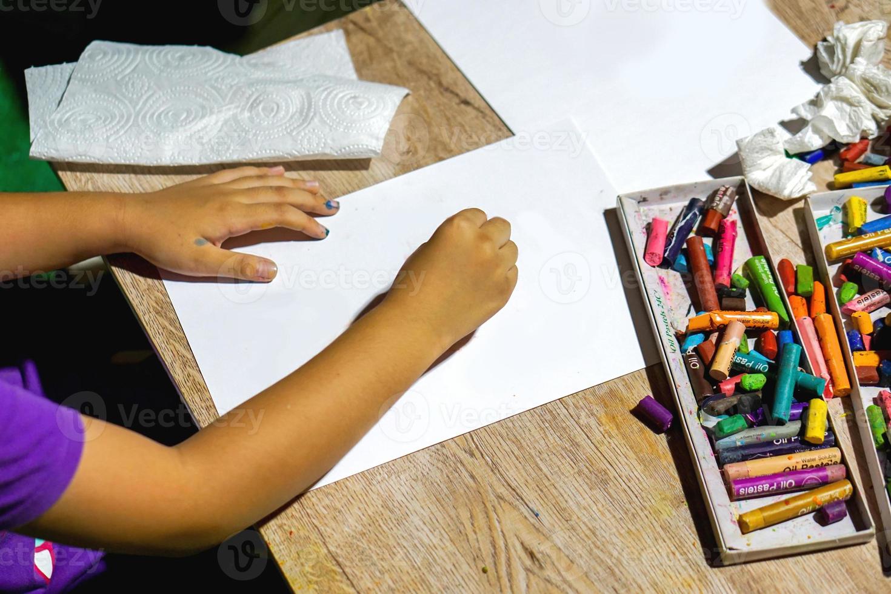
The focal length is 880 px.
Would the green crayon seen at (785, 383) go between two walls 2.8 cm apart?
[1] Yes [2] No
[1] Yes
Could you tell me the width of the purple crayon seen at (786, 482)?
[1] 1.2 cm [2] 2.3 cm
[1] 1.2 cm
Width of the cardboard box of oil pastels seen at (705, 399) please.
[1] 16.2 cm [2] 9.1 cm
[2] 9.1 cm
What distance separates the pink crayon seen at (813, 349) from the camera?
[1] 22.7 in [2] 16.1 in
[1] 22.7 in
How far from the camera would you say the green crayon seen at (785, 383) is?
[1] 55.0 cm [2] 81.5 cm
[1] 55.0 cm
